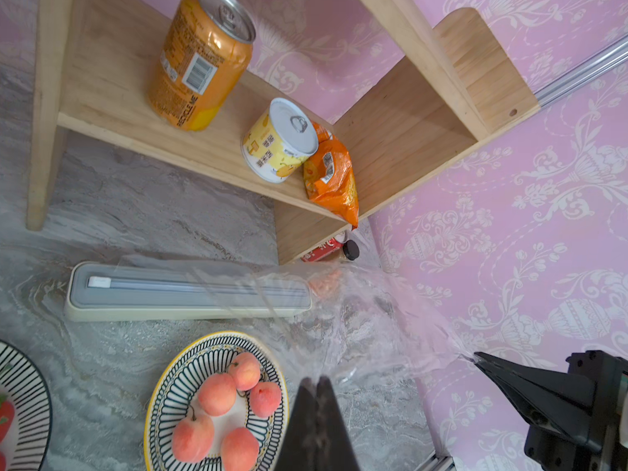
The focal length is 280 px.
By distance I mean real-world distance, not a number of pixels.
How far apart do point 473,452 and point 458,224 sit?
55.8cm

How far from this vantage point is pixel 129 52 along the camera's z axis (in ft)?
0.952

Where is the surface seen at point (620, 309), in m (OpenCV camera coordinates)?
(0.628, 0.143, 0.567)

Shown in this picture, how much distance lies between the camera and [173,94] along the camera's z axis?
10.04 inches

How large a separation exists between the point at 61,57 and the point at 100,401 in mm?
341

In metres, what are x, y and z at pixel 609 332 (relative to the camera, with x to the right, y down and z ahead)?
(0.613, 0.188, 0.574)

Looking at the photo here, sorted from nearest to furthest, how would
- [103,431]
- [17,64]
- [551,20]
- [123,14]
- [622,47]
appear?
[123,14] < [103,431] < [17,64] < [551,20] < [622,47]

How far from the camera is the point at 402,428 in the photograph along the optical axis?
66.3cm

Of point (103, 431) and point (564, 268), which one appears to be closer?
point (103, 431)

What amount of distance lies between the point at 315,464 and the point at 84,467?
39.4 centimetres

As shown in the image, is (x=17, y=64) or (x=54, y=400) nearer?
(x=54, y=400)

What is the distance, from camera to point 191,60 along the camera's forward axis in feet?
0.757

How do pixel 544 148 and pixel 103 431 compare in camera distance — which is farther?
pixel 544 148

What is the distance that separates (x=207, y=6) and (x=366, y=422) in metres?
0.688

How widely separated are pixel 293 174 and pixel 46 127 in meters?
0.255

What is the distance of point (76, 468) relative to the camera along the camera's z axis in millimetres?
302

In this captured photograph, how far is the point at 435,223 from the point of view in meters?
0.858

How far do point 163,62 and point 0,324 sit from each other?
0.317 metres

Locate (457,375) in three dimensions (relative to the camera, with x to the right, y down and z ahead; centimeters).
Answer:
(39.4, 35.9, 76.4)

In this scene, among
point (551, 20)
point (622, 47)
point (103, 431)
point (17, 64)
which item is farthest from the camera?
point (622, 47)

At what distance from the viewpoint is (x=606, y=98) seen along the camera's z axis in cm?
61.4

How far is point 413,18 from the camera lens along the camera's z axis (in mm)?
243

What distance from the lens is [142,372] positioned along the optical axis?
371 millimetres
